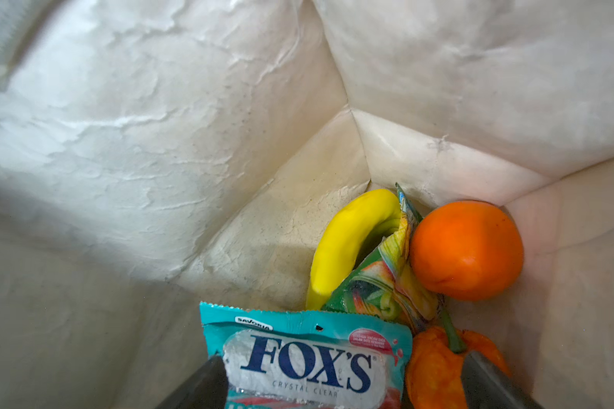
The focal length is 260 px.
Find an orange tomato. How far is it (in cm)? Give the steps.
Location: (467, 252)
Endpoints: (466, 201), (466, 299)
Apparent size = 299 - 201 = 98 px
Actual size ≈ 6.7 cm
Depth = focal length * actual size / apparent size = 260 * 6.7 / 98 = 17.8 cm
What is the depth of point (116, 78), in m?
0.08
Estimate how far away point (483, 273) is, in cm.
17.4
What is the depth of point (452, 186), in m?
0.21
